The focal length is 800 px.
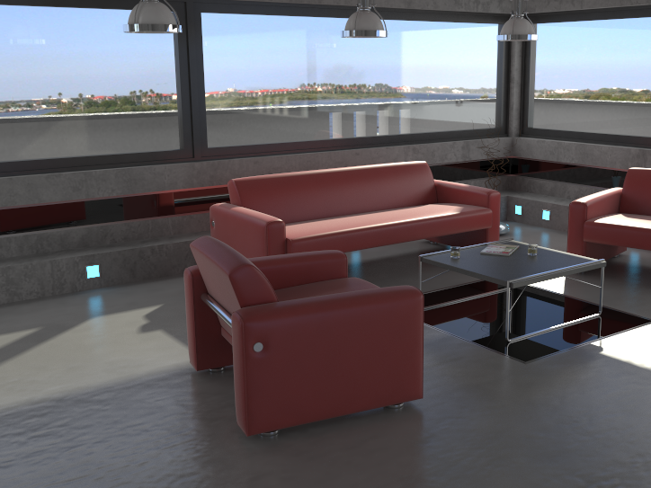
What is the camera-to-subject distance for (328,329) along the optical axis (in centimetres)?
407

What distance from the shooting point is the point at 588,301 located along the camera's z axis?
20.5ft

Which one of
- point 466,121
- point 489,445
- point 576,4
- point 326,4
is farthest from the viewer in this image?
point 466,121

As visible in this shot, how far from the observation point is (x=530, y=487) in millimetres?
3526

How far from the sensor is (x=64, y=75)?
6962mm

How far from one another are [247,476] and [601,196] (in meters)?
4.74

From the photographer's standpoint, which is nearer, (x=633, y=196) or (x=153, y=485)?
(x=153, y=485)

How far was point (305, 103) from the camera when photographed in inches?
327

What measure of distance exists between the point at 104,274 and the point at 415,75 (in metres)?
4.19

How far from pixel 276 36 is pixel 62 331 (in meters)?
3.72

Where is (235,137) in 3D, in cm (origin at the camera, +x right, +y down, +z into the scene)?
(-89, -106, 794)

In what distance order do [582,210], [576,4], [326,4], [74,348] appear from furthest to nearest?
[576,4] → [326,4] → [582,210] → [74,348]

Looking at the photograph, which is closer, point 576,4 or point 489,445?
point 489,445

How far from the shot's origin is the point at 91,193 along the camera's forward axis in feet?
23.3

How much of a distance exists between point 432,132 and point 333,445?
5.88 metres

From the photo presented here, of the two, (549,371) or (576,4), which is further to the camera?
(576,4)

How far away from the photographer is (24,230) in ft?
22.5

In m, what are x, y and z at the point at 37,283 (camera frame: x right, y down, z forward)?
(-2.35, 0.32, 6.68)

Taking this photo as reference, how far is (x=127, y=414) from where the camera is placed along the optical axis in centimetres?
442

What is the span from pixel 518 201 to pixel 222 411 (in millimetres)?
5933

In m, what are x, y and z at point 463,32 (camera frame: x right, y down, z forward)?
(1.63, -2.50, 9.33)

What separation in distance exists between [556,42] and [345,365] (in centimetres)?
656

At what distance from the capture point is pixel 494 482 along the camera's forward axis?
3582 mm
